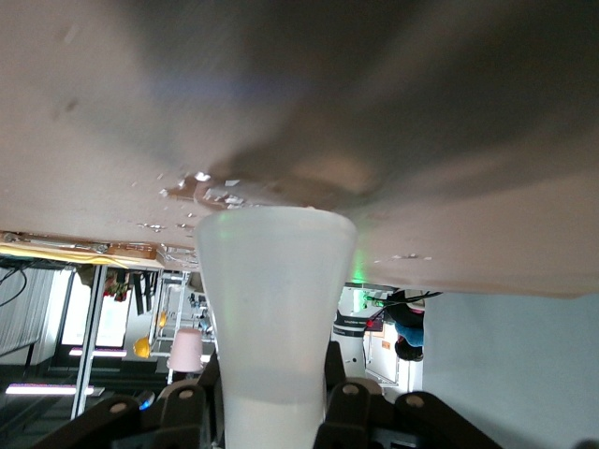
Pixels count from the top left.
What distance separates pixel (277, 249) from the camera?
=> In this image, the depth of pixel (277, 249) is roughly 116 millimeters.
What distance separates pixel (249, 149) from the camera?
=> In this image, the depth of pixel (249, 149) is roughly 106 millimeters.
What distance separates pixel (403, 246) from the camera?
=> In this image, the depth of pixel (403, 246) is roughly 273 millimeters.
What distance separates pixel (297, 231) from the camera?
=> In this image, the depth of pixel (297, 231) is roughly 117 millimeters.
